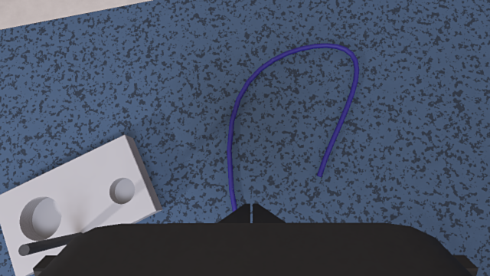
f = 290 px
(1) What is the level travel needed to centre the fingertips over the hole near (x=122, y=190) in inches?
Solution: 4.4 in
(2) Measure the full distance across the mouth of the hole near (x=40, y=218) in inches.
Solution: 1.4 in
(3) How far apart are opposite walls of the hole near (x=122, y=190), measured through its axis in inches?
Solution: 0.9 in
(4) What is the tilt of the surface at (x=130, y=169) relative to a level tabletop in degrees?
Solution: 0 degrees
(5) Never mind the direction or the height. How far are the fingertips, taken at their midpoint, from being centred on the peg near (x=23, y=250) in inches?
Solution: 5.7 in
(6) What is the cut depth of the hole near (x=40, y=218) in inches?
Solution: 0.5 in
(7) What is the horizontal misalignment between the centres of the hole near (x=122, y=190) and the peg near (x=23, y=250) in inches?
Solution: 1.9 in
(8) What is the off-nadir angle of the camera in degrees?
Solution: 11 degrees
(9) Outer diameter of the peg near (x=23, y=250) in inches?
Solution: 0.3 in
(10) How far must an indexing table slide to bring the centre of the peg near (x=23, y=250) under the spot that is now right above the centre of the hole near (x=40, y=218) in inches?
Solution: 1.5 in
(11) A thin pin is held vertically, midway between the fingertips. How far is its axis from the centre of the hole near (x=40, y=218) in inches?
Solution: 7.0 in
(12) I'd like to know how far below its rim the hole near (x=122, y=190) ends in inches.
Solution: 0.4 in
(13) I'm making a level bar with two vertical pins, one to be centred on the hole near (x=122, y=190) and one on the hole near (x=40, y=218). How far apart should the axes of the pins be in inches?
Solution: 2.8 in
